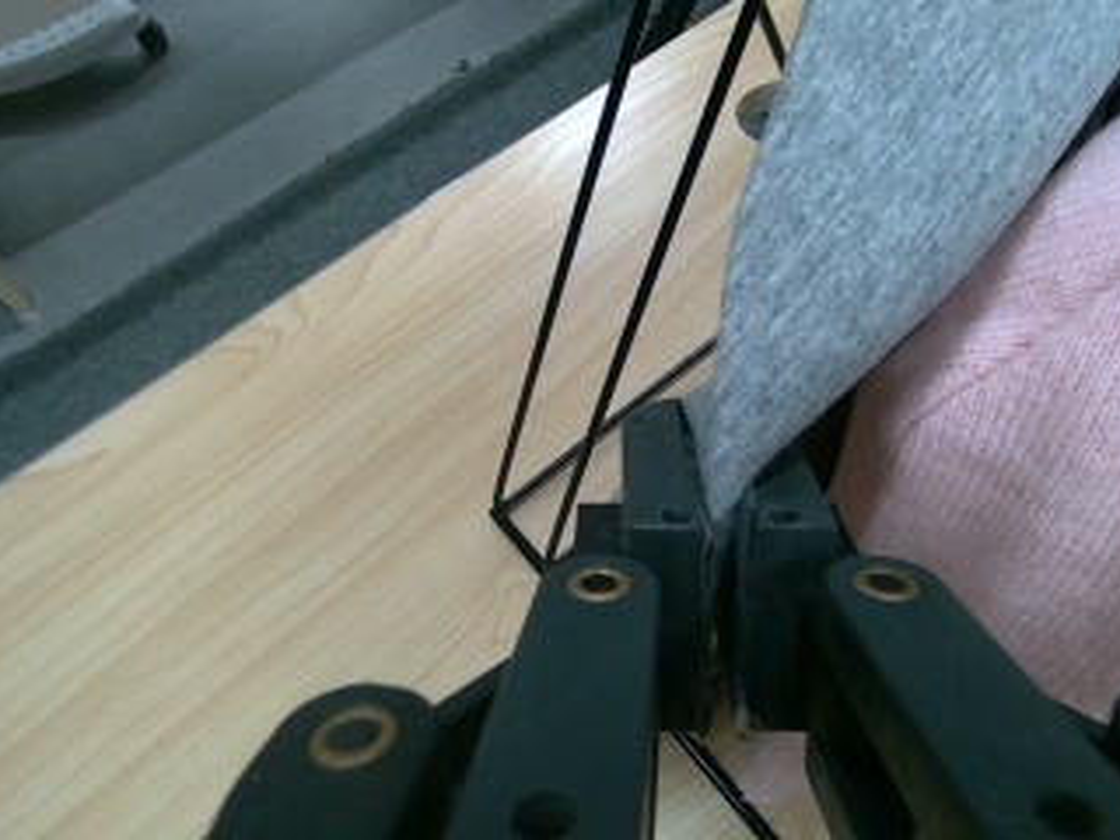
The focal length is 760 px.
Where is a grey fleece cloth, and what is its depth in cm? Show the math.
Position in the image: (943, 96)
Edges: (785, 79), (969, 266)
Apparent span = sqrt((969 - 785)^2 + (266 - 79)^2) = 262 px
Actual span: about 3.0 cm
Distance = focal length * actual span / apparent span = 760 * 3.0 / 262 = 8.7 cm
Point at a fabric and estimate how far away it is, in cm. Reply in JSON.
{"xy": [1100, 456], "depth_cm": 9.3}
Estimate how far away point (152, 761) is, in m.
0.24
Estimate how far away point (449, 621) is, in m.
0.26
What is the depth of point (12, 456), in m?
1.01
